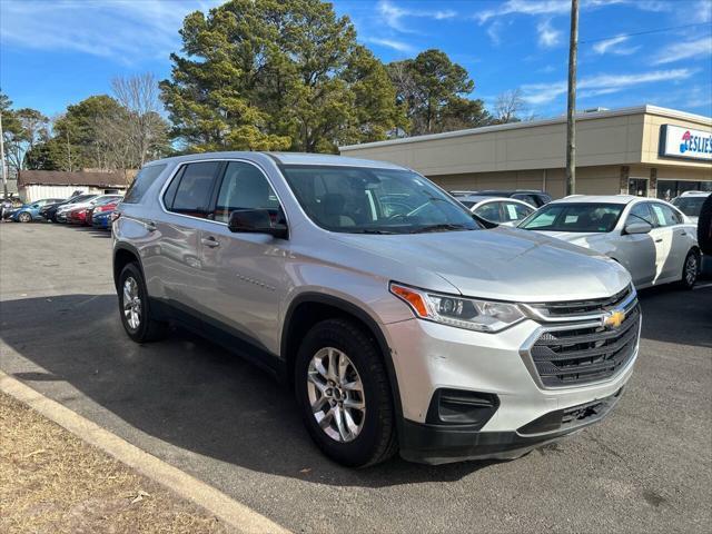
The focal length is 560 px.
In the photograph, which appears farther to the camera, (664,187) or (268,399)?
(664,187)

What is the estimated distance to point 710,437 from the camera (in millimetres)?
3854

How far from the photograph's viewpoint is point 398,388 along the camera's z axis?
2.83 m

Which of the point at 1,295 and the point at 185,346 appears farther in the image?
the point at 1,295

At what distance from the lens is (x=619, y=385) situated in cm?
315

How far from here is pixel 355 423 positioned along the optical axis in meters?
3.20

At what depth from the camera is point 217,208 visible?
4.51 m

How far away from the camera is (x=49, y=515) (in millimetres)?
2652

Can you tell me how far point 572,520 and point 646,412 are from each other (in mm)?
1784

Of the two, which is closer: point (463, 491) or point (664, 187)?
point (463, 491)

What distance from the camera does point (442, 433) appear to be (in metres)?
2.74

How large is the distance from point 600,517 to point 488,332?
1.19 m

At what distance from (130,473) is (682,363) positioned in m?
5.06

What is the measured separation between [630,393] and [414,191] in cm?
246

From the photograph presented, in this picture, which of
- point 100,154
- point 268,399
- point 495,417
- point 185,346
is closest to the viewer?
point 495,417

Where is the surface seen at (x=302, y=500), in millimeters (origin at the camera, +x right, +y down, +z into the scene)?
(-290, 1252, 2986)

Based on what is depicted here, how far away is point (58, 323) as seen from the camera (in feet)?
22.1

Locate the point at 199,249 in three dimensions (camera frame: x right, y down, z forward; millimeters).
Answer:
(-1262, -139, 4488)

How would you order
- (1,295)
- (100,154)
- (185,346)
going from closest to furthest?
(185,346)
(1,295)
(100,154)

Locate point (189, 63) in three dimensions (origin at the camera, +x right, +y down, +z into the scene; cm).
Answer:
(-1277, -1559, 4269)

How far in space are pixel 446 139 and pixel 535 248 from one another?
1064 inches

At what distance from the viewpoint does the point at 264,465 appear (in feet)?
11.0

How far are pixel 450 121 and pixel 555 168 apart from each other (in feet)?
104
